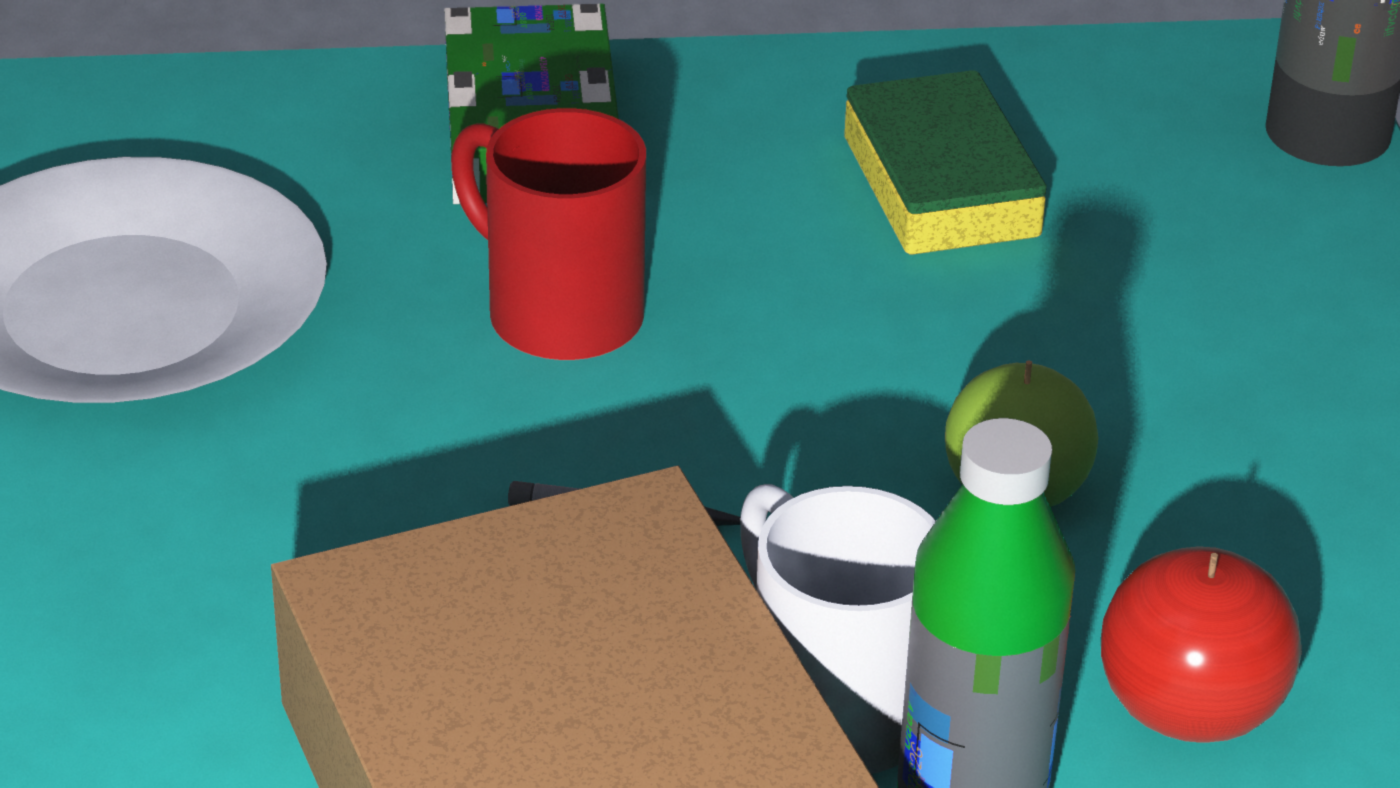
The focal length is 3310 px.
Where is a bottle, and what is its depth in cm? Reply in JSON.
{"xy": [988, 623], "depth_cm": 112.8}
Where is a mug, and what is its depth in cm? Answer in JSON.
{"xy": [560, 241], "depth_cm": 139.3}
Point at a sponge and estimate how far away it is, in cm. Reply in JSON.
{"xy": [944, 162], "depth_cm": 150.6}
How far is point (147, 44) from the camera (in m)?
3.082
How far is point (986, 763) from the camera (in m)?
1.169
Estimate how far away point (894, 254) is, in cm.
149.9
